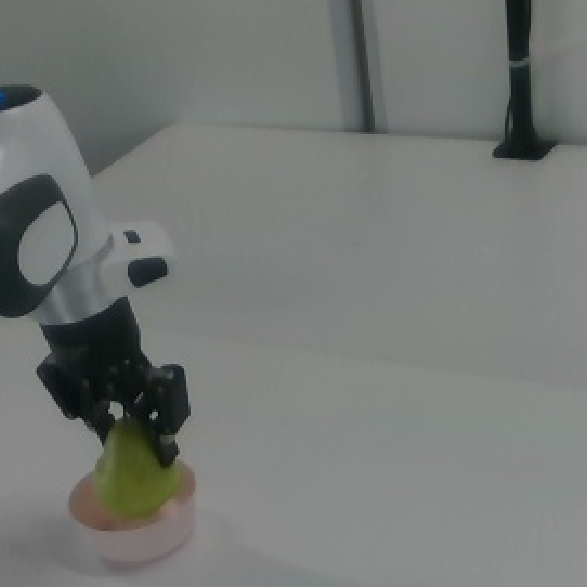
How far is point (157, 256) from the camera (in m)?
1.044
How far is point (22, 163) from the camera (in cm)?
94.1
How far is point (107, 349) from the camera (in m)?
1.070
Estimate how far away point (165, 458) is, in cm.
115.7
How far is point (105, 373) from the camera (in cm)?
111.1
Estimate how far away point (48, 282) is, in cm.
94.5
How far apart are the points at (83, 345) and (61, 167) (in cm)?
15.4
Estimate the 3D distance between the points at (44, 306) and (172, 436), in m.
0.180
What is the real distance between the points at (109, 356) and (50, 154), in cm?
18.2
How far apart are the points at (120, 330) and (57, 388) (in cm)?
11.5
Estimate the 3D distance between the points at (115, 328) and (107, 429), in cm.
14.2
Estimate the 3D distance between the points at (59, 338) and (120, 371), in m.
0.063
